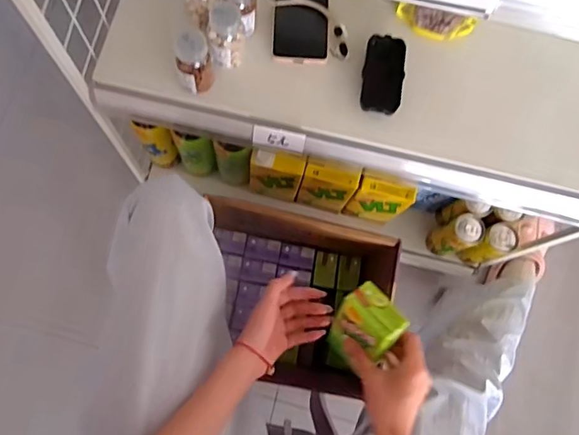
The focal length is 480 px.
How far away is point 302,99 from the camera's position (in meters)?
0.65

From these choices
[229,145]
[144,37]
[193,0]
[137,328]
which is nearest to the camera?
[137,328]

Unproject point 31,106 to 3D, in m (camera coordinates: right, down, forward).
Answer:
(-0.626, -0.271, 1.136)

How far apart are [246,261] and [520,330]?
1.762ft

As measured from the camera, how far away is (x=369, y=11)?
2.282 ft

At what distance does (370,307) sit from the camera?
0.55m

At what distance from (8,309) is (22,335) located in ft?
0.24

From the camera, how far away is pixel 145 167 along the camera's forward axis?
980 mm

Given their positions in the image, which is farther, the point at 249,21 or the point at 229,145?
the point at 229,145

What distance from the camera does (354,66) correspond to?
657 mm

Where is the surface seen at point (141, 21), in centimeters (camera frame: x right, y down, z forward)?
(-21.2, -28.0, 67.4)

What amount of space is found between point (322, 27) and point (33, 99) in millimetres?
819

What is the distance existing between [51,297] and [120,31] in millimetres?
781

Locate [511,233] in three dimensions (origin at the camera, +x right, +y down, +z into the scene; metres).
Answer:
(0.393, 0.027, 0.888)

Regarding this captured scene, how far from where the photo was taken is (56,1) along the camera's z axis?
0.52 metres

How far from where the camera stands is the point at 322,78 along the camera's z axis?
2.127 feet

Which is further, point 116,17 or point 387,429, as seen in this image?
point 116,17

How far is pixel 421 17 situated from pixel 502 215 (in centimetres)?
41.7

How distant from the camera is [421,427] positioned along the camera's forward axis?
0.63 m

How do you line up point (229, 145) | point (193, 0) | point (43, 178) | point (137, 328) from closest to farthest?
1. point (137, 328)
2. point (193, 0)
3. point (229, 145)
4. point (43, 178)

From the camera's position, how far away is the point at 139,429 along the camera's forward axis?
0.48 meters

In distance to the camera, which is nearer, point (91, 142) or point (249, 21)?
point (249, 21)

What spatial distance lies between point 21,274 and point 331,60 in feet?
3.04
